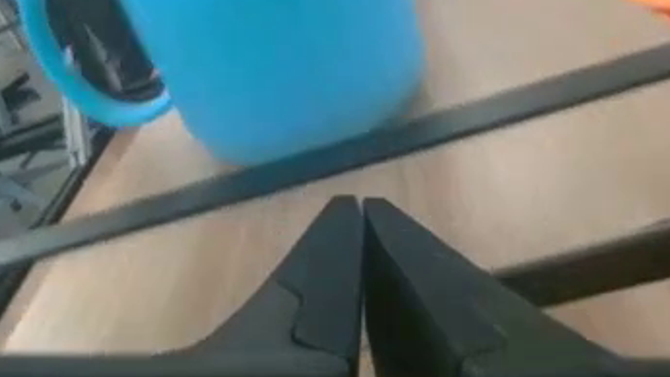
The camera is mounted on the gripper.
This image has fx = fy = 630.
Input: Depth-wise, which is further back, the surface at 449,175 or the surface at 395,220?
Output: surface at 449,175
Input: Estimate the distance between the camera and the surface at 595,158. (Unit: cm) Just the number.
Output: 14.8
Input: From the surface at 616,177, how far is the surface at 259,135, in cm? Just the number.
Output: 9.6
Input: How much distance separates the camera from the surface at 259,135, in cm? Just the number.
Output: 18.6
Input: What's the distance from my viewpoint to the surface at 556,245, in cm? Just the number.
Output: 13.1
